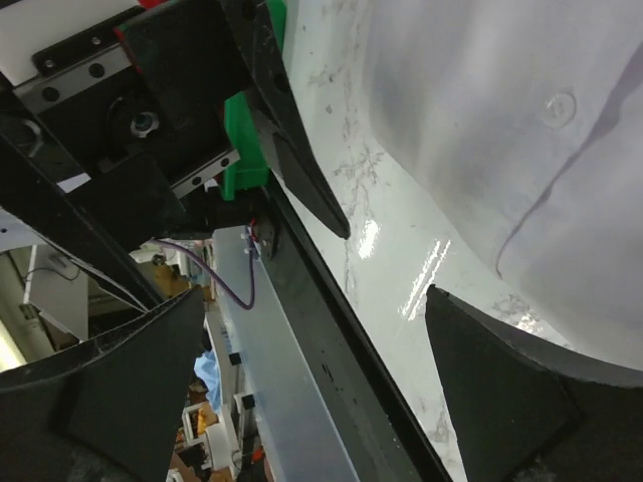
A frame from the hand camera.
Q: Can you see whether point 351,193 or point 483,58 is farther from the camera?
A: point 351,193
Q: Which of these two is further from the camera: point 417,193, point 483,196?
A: point 417,193
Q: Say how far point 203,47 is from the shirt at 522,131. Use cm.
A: 14.9 centimetres
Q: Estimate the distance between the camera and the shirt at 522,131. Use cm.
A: 17.6 centimetres
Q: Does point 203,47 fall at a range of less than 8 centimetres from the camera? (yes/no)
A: no
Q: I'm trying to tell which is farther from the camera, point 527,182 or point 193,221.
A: point 193,221
